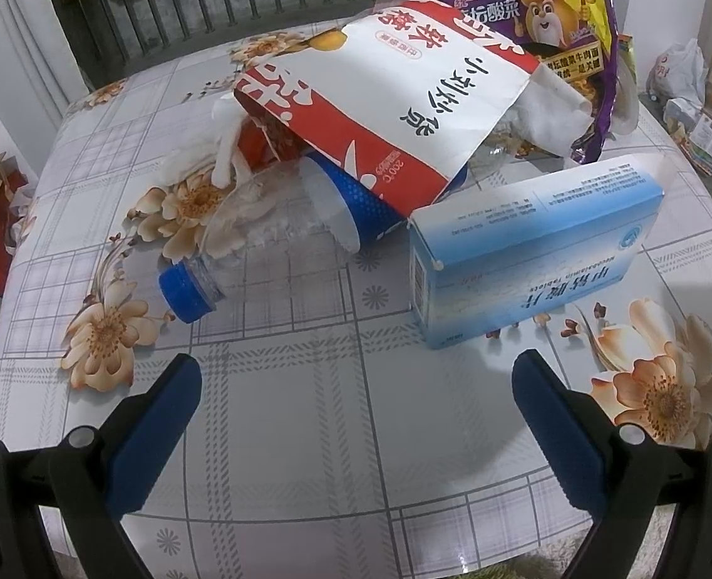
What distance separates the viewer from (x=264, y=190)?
183 millimetres

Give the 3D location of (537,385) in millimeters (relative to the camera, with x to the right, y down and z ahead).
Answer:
(49, 27, 95)

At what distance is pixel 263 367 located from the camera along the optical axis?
7.71 inches

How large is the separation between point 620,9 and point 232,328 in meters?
1.482

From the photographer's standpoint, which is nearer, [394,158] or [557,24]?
[394,158]

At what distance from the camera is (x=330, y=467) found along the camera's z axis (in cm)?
16.4

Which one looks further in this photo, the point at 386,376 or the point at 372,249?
the point at 372,249

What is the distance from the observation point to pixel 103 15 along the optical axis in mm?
1494

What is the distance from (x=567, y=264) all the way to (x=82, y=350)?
29.3 centimetres

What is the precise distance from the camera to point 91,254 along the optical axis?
0.259m

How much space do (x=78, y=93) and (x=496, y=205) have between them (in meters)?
1.480

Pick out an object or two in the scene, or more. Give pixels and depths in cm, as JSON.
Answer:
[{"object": "blue cap", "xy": [187, 291], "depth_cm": 17.5}, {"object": "low table", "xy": [294, 453], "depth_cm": 16.9}, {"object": "blue paper cup", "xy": [350, 206], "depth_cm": 17.8}, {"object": "red-and-white paper bag", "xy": [394, 103], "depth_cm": 18.9}, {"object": "purple-and-yellow snack bag", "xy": [545, 2], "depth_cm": 19.7}, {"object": "light-blue cardboard medicine box", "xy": [535, 259], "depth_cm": 14.7}]

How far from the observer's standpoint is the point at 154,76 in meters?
0.428

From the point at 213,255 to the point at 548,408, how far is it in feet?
0.523

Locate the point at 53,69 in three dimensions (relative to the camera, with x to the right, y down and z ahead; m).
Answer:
(-1.056, -0.720, 0.847)

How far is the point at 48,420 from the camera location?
0.184 metres

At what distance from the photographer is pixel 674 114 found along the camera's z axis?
890 millimetres

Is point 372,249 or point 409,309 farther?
point 372,249
